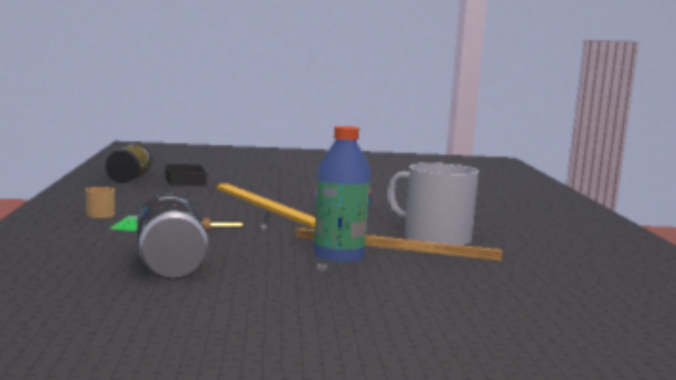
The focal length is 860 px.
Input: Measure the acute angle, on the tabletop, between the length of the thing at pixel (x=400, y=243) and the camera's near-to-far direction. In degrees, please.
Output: 78°
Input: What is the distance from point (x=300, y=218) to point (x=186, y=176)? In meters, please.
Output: 0.310 m
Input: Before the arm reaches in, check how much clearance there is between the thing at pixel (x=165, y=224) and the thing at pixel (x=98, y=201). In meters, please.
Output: 0.204 m
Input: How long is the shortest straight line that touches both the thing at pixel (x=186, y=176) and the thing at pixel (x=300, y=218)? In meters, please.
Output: 0.026 m
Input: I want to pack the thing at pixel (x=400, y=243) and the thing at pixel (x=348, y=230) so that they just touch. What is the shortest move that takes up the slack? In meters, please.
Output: 0.031 m
